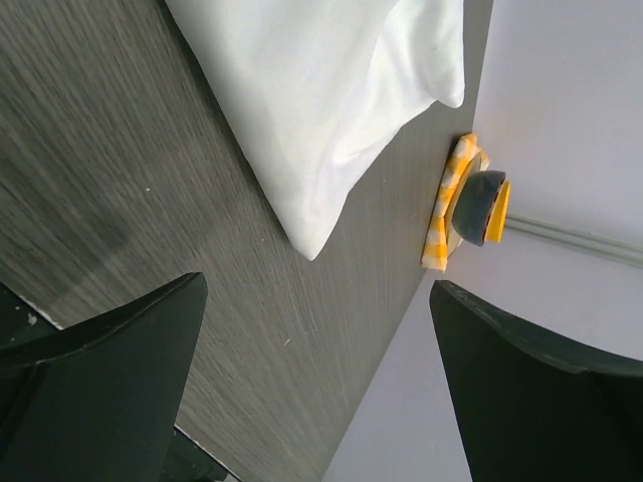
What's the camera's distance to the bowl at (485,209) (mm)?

approx. 645 millimeters

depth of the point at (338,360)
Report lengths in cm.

approx. 44.9 centimeters

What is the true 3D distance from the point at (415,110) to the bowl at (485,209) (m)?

approx. 0.428 meters

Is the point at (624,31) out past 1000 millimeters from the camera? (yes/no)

no

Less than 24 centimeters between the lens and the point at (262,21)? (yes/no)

yes

